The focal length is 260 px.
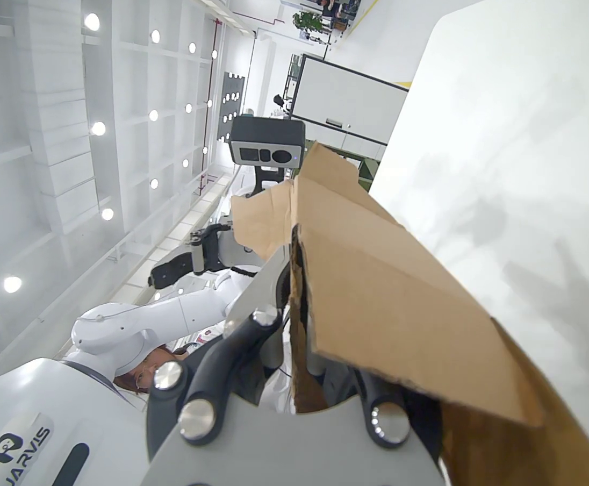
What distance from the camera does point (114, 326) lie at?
0.50 m

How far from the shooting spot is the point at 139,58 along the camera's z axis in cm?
414.8

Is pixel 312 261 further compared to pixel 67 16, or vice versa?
pixel 67 16

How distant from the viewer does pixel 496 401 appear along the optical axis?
0.213 feet

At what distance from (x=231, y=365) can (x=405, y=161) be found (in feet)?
1.52

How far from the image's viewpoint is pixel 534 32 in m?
0.20

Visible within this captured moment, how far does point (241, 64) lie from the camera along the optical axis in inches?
219.09

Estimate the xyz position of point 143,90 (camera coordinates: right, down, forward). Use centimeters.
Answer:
(-269.3, -270.9, 442.2)

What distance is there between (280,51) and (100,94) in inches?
132.35

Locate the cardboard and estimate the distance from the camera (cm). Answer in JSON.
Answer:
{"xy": [393, 304], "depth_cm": 7.6}

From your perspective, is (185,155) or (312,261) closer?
(312,261)

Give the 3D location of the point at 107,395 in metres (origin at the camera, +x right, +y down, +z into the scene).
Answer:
(-0.295, 0.240, 0.394)

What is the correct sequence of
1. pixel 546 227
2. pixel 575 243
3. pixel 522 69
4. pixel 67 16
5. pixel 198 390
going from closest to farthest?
pixel 198 390
pixel 575 243
pixel 546 227
pixel 522 69
pixel 67 16

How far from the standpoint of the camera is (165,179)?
225.17 inches

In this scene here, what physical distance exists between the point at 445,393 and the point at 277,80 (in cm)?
629.0

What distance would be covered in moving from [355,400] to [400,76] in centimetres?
220.6

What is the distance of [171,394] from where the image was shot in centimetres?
6.6

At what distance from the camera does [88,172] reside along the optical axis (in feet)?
14.15
